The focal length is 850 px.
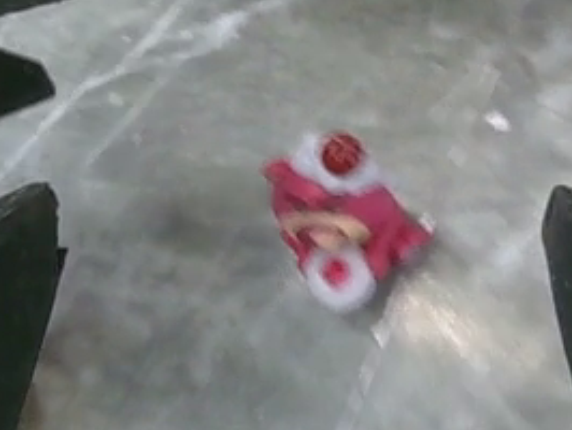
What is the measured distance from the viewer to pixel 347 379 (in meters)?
0.28

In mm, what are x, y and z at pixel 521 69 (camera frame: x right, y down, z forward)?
(85, -52, 299)

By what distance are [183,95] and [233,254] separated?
7.3 cm

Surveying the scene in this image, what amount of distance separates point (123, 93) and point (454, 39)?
139 millimetres

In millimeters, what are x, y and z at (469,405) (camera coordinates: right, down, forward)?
(57, 58, 269)

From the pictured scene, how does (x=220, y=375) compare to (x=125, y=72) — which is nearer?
(x=220, y=375)

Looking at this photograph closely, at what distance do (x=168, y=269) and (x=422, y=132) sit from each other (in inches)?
4.17

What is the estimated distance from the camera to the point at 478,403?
0.27 meters

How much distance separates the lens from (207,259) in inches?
12.42

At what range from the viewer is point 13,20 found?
0.39 m

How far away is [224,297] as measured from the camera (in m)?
0.31

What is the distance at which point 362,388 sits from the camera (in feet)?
0.93

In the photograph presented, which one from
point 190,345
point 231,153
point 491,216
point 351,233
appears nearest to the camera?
point 351,233

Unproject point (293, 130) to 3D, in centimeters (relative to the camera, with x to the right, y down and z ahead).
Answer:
(0.3, -3.3, 32.2)

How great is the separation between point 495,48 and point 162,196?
0.14m

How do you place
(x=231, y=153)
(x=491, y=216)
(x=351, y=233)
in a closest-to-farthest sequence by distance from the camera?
1. (x=351, y=233)
2. (x=491, y=216)
3. (x=231, y=153)

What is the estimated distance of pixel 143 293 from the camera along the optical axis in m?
0.32

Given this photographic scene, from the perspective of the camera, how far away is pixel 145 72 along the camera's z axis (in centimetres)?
35.4

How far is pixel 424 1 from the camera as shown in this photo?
321 millimetres

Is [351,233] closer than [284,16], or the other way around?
[351,233]

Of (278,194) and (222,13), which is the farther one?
(222,13)

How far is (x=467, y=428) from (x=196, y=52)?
18.1cm
